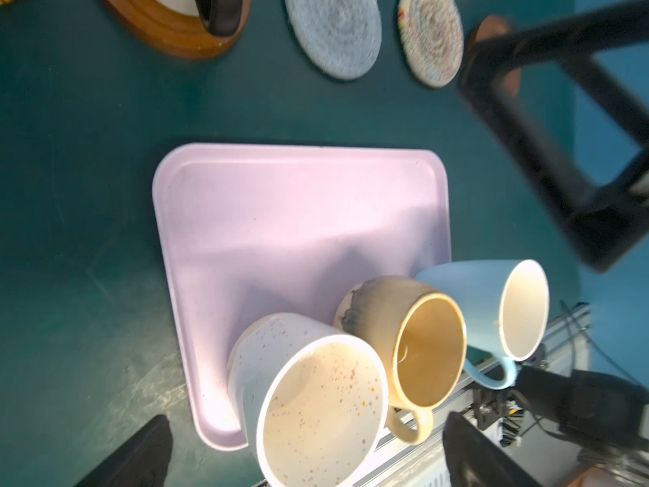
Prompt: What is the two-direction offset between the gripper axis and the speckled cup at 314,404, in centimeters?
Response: Move the gripper 0.9 centimeters right and 10.7 centimeters down.

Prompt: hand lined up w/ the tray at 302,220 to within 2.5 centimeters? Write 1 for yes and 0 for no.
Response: 1

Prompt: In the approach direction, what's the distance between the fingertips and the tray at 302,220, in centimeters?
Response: Around 17.4 centimeters forward.

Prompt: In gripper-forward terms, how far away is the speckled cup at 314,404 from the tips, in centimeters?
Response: I'd say 9.3 centimeters.

